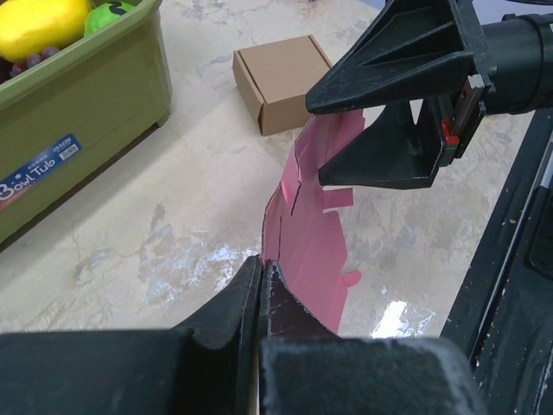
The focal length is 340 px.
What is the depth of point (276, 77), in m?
0.421
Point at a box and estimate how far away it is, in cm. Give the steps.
Pixel: (275, 73)
Endpoints: (276, 42), (297, 127)
Size in pixels = √((297 − 276)² + (127 − 42)²) = 88 px
Physical size ≈ 11.5 cm
Distance from the camera = focal length × physical size / size in pixels = 340 × 11.5 / 88 = 44.4 cm
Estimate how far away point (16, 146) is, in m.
0.282
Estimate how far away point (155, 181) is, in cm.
40.9
